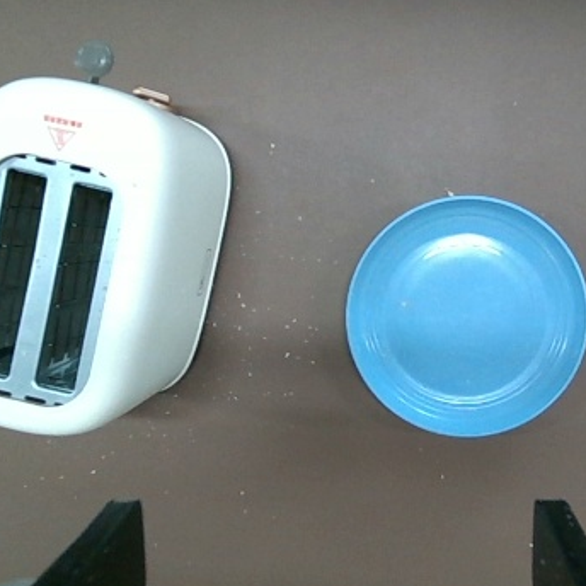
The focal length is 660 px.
Query: what in-plane offset gets the end effector aligned with the toaster in the wrist cam view
Result: 18.8 centimeters to the left and 5.0 centimeters up should do it.
Query: To get my fingers lined up with the blue plate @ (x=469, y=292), which way and how far do I move sideways?
Result: Roughly 8.2 centimeters to the right for the blue plate.
Query: Compute the up-down displacement of the blue plate from the gripper's pointing axis in the gripper's frame.
Result: It's 0.5 centimeters up.
Query: find the forward offset of the blue plate from the fingertips along the gripper's axis
Result: 39.3 centimeters.
Query: Determine if the end effector, advanced 40 centimeters along its pointing direction, would still be short of the toaster. Return a boolean.
Result: false
